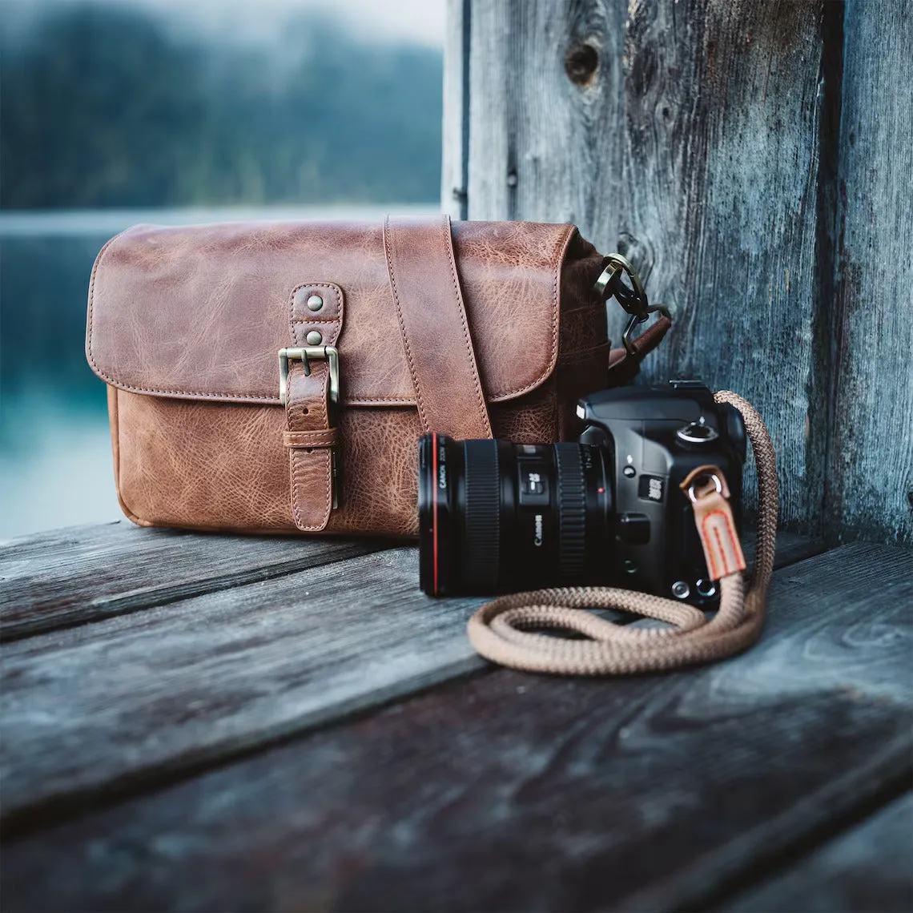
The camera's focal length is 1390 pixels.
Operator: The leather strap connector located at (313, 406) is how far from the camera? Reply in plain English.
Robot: Its depth is about 791 mm.
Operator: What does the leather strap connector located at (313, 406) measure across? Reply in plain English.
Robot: Probably around 27 mm.
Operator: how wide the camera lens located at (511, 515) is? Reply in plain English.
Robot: Around 74 mm, I'd say.
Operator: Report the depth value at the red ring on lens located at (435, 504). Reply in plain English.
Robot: Its depth is about 689 mm.
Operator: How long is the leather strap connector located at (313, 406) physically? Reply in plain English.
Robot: Estimated 143 mm.
